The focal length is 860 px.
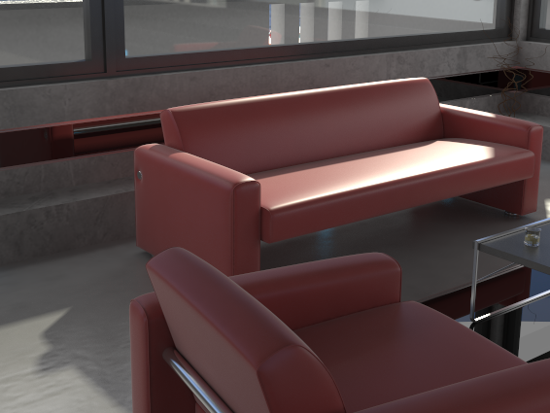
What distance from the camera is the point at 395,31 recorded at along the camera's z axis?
721cm

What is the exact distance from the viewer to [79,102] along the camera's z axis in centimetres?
543

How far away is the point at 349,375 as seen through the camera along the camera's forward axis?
2.77 metres

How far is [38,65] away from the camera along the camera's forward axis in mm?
5303

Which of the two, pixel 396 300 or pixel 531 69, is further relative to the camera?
pixel 531 69

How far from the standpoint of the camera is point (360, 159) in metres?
5.45

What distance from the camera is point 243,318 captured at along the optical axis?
7.43ft

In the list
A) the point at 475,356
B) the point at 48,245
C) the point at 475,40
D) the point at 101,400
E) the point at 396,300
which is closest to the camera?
the point at 475,356

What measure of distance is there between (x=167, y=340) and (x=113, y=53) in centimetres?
314

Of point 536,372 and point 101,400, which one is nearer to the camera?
point 536,372

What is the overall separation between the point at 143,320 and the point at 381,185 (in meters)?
2.33

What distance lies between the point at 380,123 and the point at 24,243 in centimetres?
247

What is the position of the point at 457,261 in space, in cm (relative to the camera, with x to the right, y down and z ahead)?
(109, 33, 516)

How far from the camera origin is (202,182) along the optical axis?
14.8 ft

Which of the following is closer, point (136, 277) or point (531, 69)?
point (136, 277)

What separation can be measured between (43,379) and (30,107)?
2.06 metres

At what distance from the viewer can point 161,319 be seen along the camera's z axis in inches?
112

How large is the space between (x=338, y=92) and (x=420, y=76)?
179cm

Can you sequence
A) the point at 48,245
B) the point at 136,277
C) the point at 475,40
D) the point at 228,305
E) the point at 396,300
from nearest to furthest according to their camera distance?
1. the point at 228,305
2. the point at 396,300
3. the point at 136,277
4. the point at 48,245
5. the point at 475,40

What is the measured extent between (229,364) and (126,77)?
3.66 m

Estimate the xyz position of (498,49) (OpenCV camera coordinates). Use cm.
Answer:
(206, -145, 787)

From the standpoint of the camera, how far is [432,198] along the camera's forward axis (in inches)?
203

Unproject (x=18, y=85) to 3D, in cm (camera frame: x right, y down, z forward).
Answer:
(-156, -74, 524)
